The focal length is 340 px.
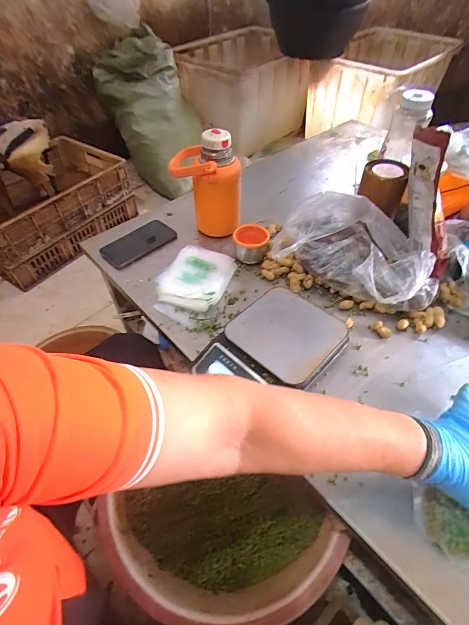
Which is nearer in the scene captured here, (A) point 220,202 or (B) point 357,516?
(B) point 357,516

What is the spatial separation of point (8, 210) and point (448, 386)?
5.286 feet

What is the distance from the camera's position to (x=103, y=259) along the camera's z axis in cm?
71.7

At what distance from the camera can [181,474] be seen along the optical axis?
253 millimetres

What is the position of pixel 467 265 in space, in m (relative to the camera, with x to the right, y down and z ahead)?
(0.397, -0.080, 0.576)

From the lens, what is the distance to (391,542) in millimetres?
378

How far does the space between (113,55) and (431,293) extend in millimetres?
1938

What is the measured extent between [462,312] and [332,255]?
25.3 centimetres

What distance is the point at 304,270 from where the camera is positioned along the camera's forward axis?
0.654 meters

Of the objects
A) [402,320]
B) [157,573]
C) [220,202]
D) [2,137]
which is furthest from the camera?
[2,137]

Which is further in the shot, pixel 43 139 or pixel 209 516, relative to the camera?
pixel 43 139

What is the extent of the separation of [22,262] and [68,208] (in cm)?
28.0

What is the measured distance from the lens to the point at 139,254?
716 millimetres

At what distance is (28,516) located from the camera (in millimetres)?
247

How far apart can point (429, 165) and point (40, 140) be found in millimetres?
1203

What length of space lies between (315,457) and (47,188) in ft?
4.871

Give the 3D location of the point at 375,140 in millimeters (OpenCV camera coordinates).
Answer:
(461, -563, 1101)

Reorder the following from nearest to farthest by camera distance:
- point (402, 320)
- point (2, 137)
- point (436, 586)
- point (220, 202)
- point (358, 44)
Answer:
point (436, 586), point (402, 320), point (220, 202), point (2, 137), point (358, 44)

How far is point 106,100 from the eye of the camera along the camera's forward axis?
1868 mm

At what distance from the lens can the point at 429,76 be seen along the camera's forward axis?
1.897m

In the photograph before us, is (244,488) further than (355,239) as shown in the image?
No

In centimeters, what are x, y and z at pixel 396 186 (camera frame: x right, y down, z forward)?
(31.5, -24.7, 65.9)

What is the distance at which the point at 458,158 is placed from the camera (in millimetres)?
796
